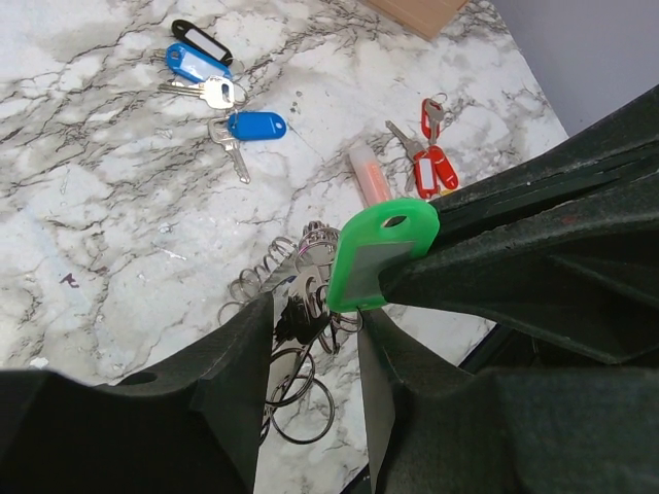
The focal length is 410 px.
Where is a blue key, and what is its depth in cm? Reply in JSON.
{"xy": [248, 126], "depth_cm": 30.4}
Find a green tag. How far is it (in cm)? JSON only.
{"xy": [394, 232], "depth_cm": 8.5}
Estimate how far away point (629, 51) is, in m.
0.476
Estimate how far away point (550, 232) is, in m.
0.082
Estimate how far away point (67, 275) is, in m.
0.230
